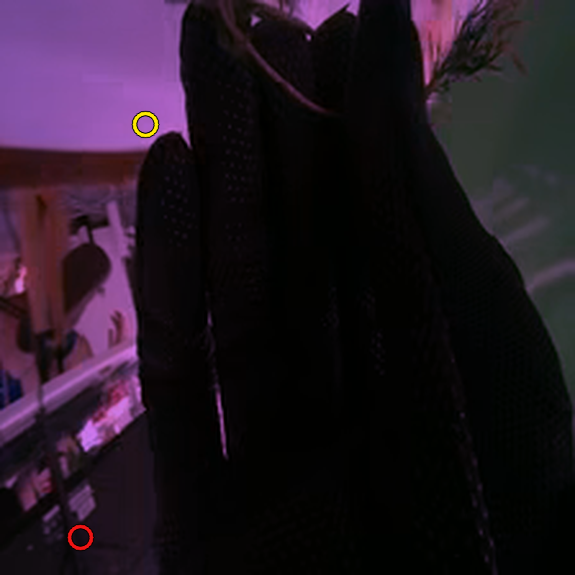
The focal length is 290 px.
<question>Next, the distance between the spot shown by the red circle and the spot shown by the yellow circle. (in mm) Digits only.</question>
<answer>585</answer>
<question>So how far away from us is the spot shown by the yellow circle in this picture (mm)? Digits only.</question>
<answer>162</answer>
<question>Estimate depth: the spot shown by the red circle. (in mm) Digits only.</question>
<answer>541</answer>
